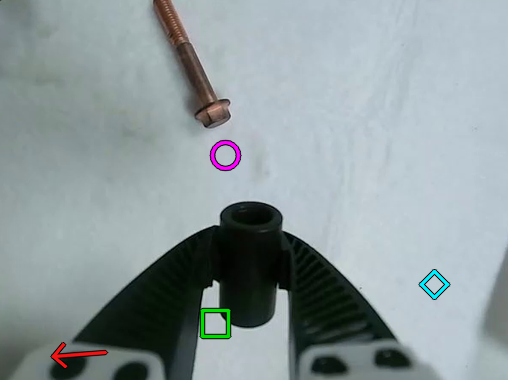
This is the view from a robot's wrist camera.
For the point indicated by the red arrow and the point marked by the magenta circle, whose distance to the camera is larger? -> the point marked by the magenta circle
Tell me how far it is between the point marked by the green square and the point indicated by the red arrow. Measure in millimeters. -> about 144 mm
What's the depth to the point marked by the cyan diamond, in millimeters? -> about 230 mm
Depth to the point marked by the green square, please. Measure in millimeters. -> about 212 mm
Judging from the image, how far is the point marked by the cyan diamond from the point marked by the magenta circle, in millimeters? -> about 146 mm
